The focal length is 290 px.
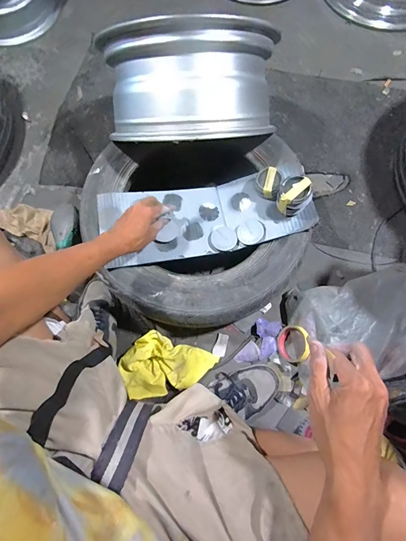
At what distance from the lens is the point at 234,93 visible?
23.40 inches

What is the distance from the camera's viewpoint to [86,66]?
100.4cm

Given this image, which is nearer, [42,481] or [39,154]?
[42,481]

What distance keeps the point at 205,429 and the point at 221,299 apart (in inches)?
9.40

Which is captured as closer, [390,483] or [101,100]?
[390,483]

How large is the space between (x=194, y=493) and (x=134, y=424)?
0.108 m

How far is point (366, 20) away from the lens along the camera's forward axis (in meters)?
1.099

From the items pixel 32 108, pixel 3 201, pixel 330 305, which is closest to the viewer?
pixel 330 305

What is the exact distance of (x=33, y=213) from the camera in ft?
2.709

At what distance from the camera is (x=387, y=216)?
855 mm

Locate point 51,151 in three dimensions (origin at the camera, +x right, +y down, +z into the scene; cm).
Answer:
(-47.3, -37.2, 90.7)

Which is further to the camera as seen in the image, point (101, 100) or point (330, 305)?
point (101, 100)

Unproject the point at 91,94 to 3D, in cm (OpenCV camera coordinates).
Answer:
(-37.4, -59.2, 97.6)

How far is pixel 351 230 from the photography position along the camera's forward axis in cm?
82.3

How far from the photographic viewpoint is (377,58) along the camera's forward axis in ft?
3.173

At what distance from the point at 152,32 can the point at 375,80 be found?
80.3 cm

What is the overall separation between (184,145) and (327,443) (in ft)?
2.187

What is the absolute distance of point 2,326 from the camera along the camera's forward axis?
1.038 ft

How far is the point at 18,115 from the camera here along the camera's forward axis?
943 mm

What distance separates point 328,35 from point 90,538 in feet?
4.575

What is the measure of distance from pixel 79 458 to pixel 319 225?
76.6cm

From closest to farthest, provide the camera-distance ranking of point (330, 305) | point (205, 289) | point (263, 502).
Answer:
point (263, 502)
point (205, 289)
point (330, 305)

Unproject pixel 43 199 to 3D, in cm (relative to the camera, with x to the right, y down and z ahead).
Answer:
(-47.7, -21.3, 86.9)
